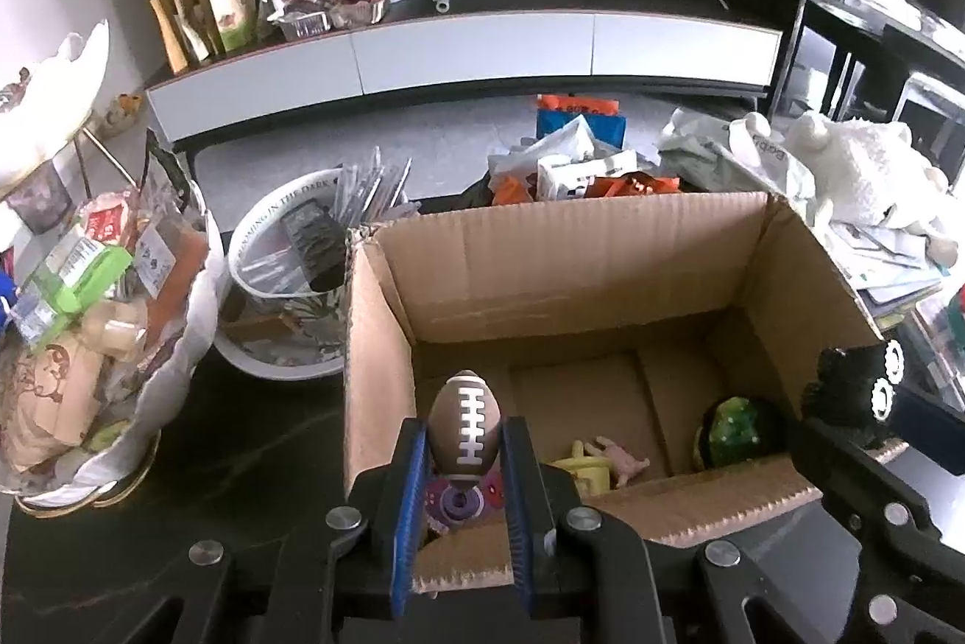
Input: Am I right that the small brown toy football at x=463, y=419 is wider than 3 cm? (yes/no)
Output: no
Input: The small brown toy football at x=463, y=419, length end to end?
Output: 3.0 cm
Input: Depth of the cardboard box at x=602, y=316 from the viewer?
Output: 23.9 cm
